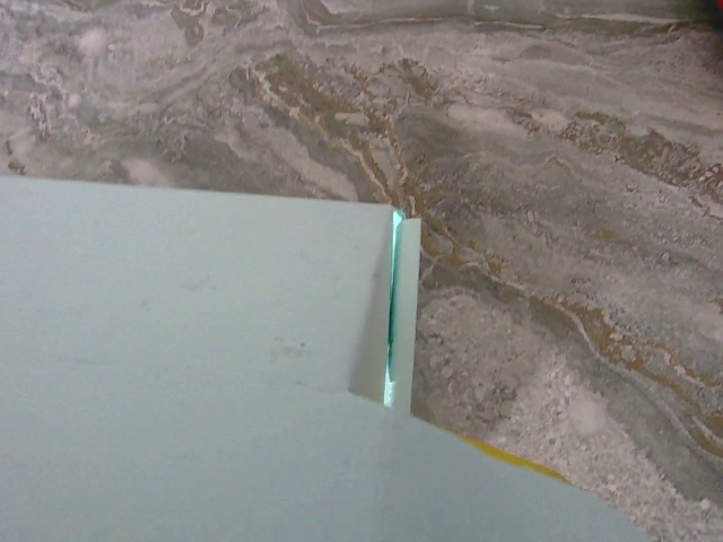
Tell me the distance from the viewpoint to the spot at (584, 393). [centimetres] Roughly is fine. 15
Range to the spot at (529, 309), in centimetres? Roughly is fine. 16
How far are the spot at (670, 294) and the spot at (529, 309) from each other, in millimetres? 55
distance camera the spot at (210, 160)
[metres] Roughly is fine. 0.20
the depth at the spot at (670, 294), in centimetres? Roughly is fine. 17
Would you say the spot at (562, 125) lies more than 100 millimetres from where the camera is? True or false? True.
